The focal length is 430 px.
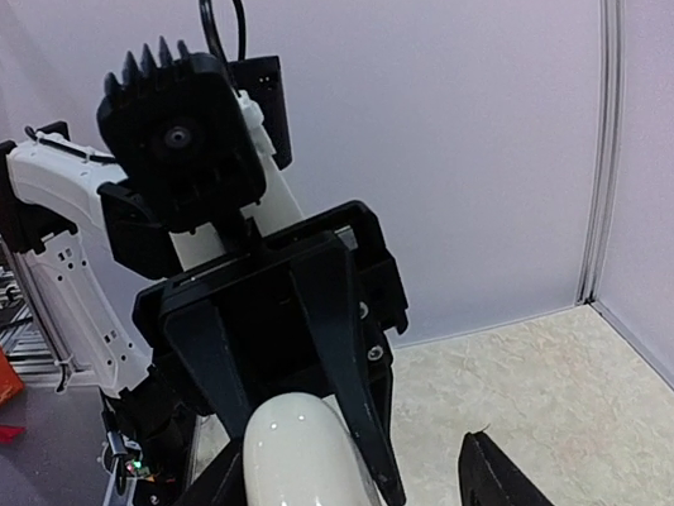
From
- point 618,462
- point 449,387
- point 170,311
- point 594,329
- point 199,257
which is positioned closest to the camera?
point 170,311

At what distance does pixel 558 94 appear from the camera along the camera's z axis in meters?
0.596

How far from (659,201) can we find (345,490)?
0.693 metres

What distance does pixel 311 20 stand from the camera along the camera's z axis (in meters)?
0.518

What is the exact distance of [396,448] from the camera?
52.1 centimetres

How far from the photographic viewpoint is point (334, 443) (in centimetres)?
8.3

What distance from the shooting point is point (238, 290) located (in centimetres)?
14.3

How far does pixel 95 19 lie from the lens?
0.475 meters

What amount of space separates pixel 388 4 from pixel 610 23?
375 mm

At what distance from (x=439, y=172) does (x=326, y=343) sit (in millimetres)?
556

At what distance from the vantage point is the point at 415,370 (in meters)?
0.652

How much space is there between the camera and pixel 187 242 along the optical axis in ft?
0.519

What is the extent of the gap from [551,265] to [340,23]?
1.838ft

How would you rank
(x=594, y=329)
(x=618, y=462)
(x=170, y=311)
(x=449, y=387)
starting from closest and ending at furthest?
1. (x=170, y=311)
2. (x=618, y=462)
3. (x=449, y=387)
4. (x=594, y=329)

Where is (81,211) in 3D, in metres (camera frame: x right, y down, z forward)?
(-0.196, -0.030, 0.291)

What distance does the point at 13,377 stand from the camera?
628mm

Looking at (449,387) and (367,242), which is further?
(449,387)

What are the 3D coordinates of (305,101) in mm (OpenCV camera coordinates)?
(-44, -206, 566)

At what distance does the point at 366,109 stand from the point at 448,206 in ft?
0.665

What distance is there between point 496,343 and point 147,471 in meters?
0.562

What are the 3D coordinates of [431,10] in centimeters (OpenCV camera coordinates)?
(13.0, -33.6, 52.5)

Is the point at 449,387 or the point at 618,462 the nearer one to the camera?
the point at 618,462

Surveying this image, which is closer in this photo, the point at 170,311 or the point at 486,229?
the point at 170,311
